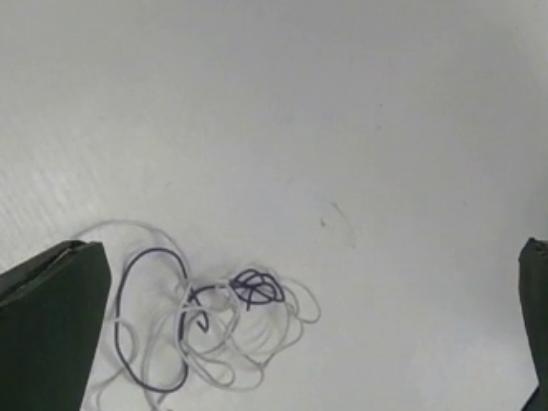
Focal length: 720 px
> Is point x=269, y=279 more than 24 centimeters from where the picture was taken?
Yes.
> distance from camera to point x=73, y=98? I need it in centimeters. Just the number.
38.3
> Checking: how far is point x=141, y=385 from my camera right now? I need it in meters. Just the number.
0.394
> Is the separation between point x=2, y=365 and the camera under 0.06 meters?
No.
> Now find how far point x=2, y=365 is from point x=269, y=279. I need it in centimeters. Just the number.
34.7
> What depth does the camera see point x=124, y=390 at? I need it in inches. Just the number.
15.5
